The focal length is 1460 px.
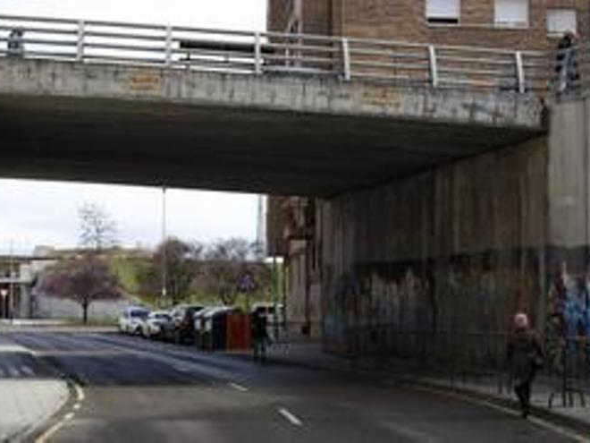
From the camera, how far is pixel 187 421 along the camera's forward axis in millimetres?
21331

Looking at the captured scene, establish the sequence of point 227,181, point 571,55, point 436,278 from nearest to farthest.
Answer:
1. point 571,55
2. point 436,278
3. point 227,181

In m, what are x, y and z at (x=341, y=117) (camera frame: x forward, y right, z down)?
(31.46, 1.01, -2.23)

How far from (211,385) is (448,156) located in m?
9.55

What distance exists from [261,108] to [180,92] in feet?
5.93

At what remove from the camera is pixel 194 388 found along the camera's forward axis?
29211mm

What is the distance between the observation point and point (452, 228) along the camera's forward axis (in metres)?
36.7

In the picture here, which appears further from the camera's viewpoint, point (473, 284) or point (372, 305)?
point (372, 305)

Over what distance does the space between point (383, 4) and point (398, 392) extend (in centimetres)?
2744

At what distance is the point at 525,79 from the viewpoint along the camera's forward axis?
3338cm

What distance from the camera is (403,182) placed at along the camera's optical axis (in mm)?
40875

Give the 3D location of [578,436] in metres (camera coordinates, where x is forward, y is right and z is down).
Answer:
(19.26, 3.75, 2.83)

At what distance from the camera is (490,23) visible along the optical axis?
2148 inches

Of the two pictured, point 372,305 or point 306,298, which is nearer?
point 372,305

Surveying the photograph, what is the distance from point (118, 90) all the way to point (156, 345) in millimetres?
32763

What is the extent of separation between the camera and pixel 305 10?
58.5 m

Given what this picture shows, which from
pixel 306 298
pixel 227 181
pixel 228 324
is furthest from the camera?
pixel 306 298

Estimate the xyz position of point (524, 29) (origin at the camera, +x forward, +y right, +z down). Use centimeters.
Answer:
(5510, 865, -722)

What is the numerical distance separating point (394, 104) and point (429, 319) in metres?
9.05

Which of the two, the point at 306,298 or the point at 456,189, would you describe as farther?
the point at 306,298

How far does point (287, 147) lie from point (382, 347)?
26.8 feet

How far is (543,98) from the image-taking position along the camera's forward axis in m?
31.8

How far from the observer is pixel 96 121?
107 feet
